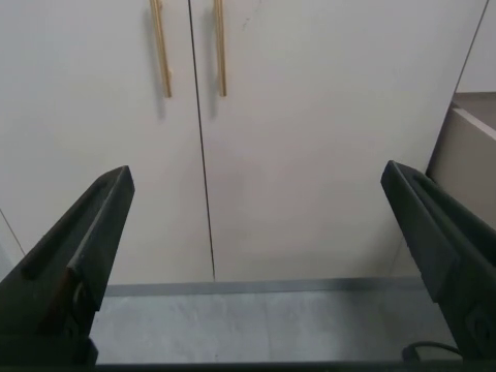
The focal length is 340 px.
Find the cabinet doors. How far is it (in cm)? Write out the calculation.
Pixel: (317, 135)
Edges: (204, 140), (435, 140)
Apparent size = 435 - 204 = 231 px
Real size ≈ 39.9 cm
Depth = focal length * real size / apparent size = 340 * 39.9 / 231 = 58.7 cm
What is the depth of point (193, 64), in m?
0.498
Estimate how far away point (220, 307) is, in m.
0.884
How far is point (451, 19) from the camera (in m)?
0.468
